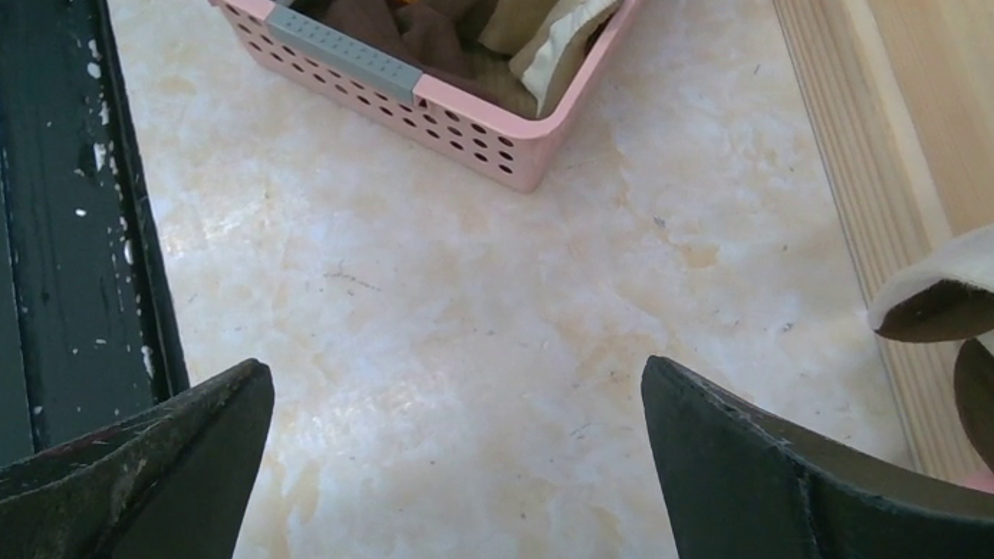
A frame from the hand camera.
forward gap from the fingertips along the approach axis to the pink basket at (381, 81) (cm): 17.0
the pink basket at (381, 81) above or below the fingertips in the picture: above
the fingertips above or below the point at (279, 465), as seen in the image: above
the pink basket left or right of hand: left
